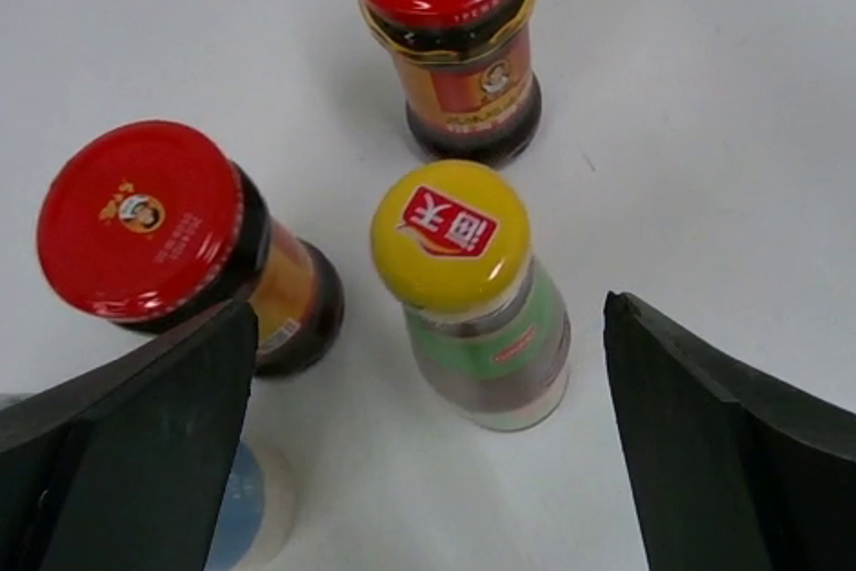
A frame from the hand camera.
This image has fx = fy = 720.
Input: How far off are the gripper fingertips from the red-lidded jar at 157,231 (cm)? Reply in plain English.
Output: Measured at the fingertips, my distance to the red-lidded jar at 157,231 is 10.8 cm.
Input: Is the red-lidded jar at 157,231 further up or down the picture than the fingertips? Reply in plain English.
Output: In the picture, the red-lidded jar at 157,231 appears further up.
